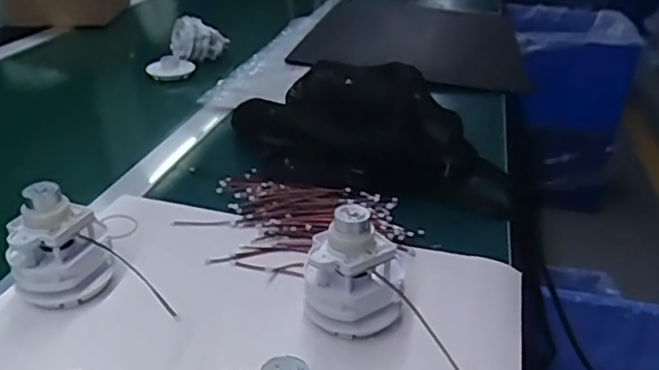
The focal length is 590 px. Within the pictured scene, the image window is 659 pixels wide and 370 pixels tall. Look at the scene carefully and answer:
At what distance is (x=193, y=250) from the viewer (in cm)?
48.3

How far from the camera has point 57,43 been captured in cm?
114.4

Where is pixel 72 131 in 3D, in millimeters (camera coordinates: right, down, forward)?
(-646, -136, 1472)

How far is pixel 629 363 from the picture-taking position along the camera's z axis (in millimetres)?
747

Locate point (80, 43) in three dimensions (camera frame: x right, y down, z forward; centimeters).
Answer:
(-49.0, -27.9, 115.4)

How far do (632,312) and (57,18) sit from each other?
1.073 meters

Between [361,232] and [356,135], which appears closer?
[361,232]

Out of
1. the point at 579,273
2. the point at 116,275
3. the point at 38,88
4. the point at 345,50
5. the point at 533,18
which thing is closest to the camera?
the point at 116,275

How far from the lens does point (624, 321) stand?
0.724 metres

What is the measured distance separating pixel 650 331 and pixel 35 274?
0.689 m

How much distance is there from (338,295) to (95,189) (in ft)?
4.375

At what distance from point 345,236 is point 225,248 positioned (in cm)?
14.3

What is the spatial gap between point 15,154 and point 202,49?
2.942 feet

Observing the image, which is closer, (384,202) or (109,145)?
(384,202)

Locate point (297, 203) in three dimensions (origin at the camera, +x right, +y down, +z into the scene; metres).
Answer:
(-0.030, 0.017, 0.540)

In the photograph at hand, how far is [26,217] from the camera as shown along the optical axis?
40.8cm

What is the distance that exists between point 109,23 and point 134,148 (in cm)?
38.9

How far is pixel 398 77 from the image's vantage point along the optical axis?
59.9 cm

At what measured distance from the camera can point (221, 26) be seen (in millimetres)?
2766

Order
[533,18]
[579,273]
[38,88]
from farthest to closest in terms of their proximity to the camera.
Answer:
1. [533,18]
2. [38,88]
3. [579,273]

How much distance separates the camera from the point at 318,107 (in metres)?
0.576

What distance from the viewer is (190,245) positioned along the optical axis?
48.7 cm

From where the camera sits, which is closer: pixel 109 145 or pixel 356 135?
pixel 356 135
